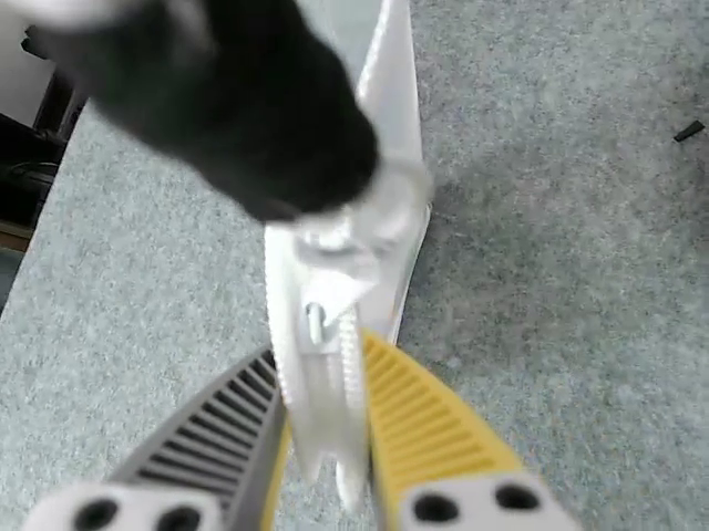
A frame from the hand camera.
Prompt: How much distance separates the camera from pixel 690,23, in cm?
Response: 26.8 centimetres

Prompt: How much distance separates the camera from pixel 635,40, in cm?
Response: 27.8 centimetres

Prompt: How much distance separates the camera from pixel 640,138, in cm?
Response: 26.6 centimetres

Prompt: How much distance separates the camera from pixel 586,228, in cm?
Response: 26.7 centimetres

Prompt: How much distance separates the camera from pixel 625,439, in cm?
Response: 24.0 centimetres

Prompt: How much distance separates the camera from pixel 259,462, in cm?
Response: 8.4 centimetres

